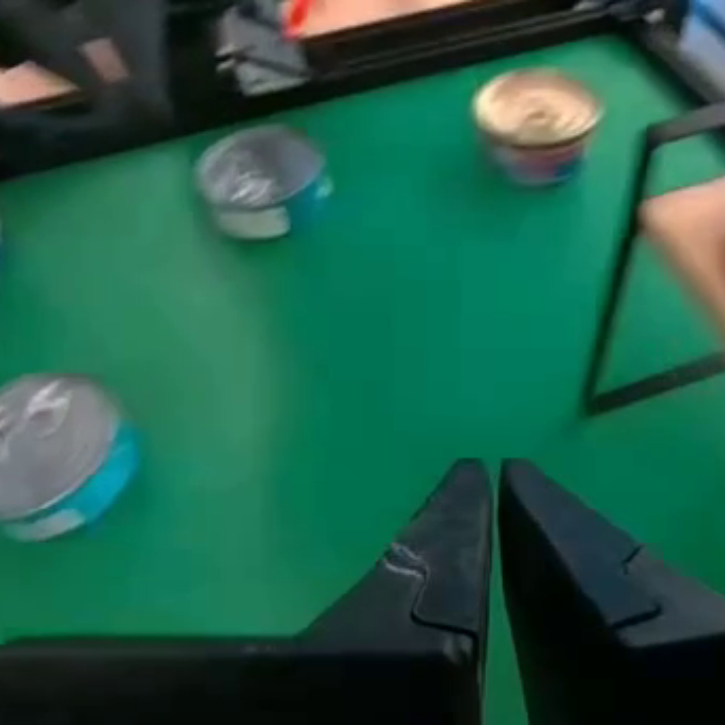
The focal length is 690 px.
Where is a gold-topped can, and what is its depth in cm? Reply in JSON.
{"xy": [535, 109], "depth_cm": 47.7}
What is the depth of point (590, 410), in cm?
38.1
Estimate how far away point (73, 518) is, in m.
0.344
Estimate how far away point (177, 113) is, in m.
0.542
